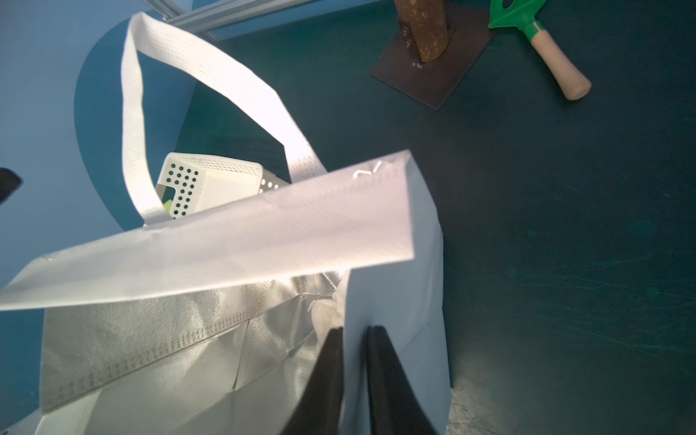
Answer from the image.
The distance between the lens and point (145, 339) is 0.194 meters.
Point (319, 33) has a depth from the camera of 0.502 meters.
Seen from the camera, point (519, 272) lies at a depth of 0.269 meters.
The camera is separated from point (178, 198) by 0.551 meters.
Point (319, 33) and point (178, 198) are 0.456 meters apart.
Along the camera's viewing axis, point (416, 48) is 0.350 meters out.
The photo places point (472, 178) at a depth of 0.311 meters.
